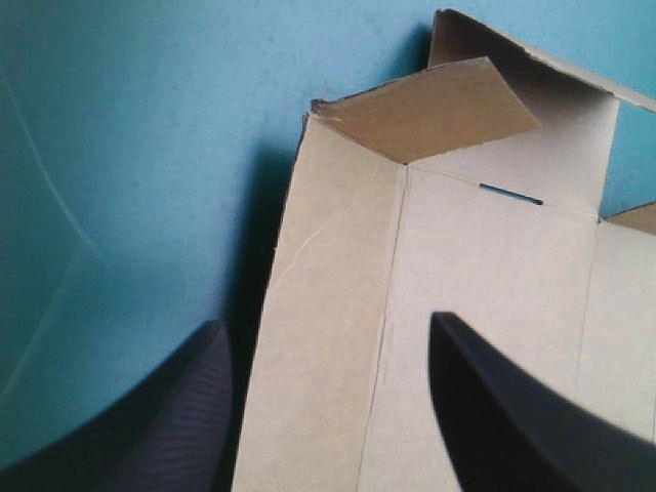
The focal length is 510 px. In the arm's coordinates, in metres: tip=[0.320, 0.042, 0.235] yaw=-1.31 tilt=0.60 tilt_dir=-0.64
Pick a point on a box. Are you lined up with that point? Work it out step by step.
Box: at (483, 265)
Where the gripper would land if it went straight down: (176, 282)
Gap right in the image ≈ 0.214 m
Gap up in the image ≈ -0.006 m (measured parallel to the ground, though from here the point appears above the landing spot)
Image right, in the arm's axes = (cos(yaw), sin(yaw)) = (cos(-1.31), sin(-1.31)) = (0.258, -0.966)
Image up, in the arm's axes = (-sin(yaw), cos(yaw)) = (0.966, 0.258)
Move = gap right × image right + gap up × image up = 0.214 × (0.258, -0.966) + (-0.006) × (0.966, 0.258) = (0.049, -0.208) m
Target = tip + move = (0.320, 0.042) + (0.049, -0.208) = (0.369, -0.166) m
Length of the move = √(0.049² + (-0.208)²) = 0.214 m
Lined up (within 0.02 m)? 0.214 ≥ 0.02, so no
